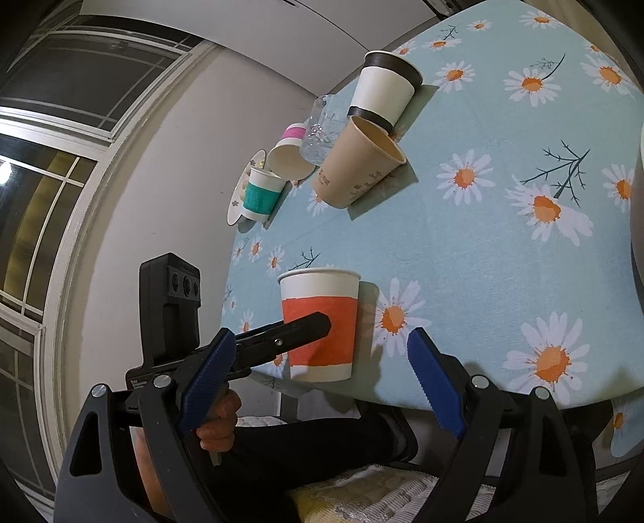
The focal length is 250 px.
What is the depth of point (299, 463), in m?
0.330
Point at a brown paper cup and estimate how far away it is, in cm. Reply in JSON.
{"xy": [363, 155], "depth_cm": 20.2}
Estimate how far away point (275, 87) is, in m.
1.212
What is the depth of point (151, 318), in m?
0.148
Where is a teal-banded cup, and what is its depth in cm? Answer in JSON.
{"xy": [265, 188], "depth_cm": 41.5}
